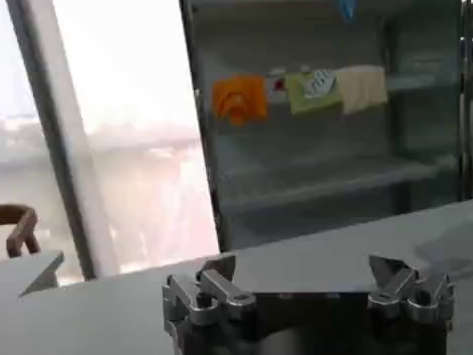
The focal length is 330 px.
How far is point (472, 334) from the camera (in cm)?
37.0
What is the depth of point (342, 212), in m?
1.695
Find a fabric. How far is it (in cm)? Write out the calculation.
Position in the image: (361, 78)
Endpoints: (358, 65), (367, 108)
Size in the image = √((367 - 358)² + (108 - 65)²) = 44 px
Actual size ≈ 15.9 cm
Distance from the camera = focal length · actual size / size in the image = 330 · 15.9 / 44 = 119.2 cm
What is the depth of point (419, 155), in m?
1.525
